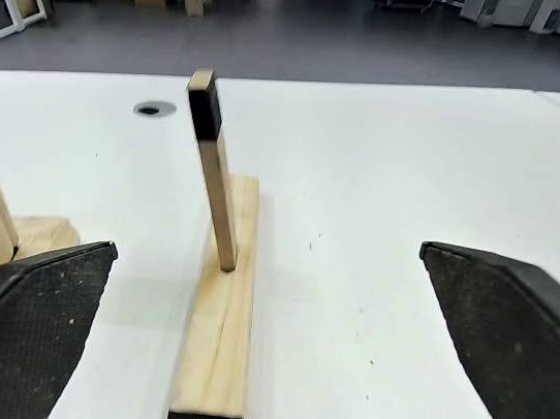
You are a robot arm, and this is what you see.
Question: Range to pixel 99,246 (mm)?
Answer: 91 millimetres.

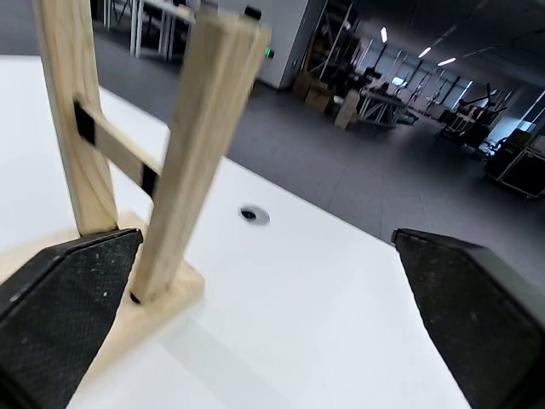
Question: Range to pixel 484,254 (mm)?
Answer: 65 millimetres.

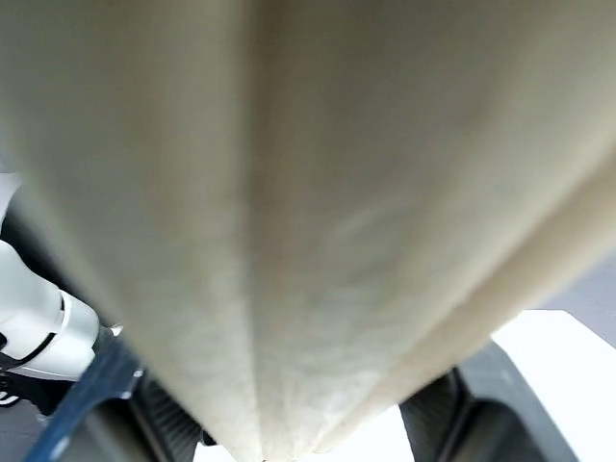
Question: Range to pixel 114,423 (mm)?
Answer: 127 millimetres.

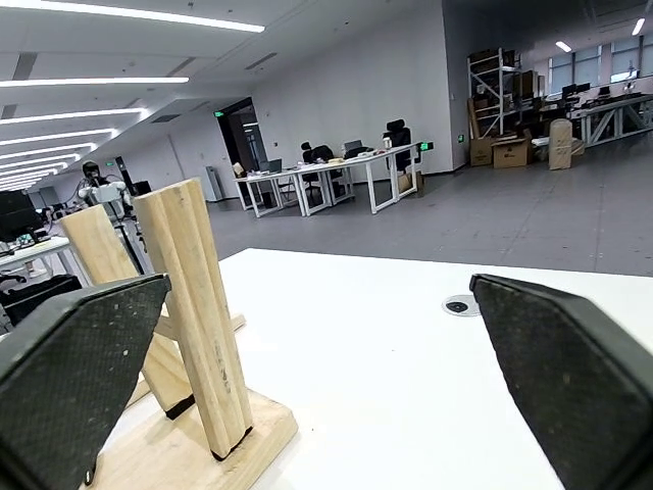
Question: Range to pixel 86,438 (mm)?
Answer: 67 millimetres.

